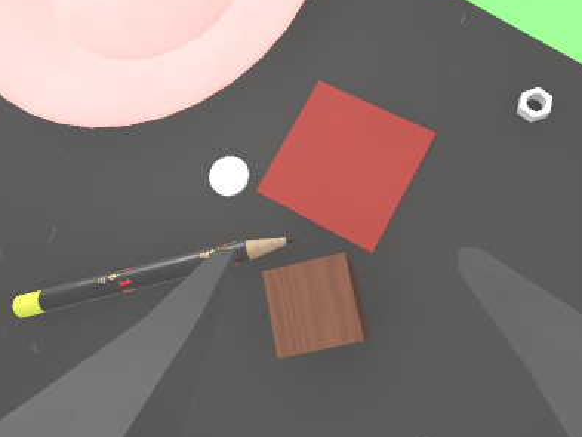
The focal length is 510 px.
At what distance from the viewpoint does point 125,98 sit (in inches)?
10.21

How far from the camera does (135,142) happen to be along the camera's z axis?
0.892 feet

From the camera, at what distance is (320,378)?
0.230m

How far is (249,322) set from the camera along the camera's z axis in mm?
242

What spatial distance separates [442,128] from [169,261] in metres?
0.144

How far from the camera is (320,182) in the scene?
24.3cm

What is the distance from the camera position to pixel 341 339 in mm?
198

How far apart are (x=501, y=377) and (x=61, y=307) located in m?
0.206

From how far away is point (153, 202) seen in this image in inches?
10.37

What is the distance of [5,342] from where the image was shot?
10.49 inches

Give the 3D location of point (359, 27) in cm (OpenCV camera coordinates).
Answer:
(3.5, -9.8, 25.7)

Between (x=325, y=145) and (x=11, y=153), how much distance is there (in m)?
0.176

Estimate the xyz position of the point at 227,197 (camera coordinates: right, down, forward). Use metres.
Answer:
(-0.031, -0.011, 0.255)
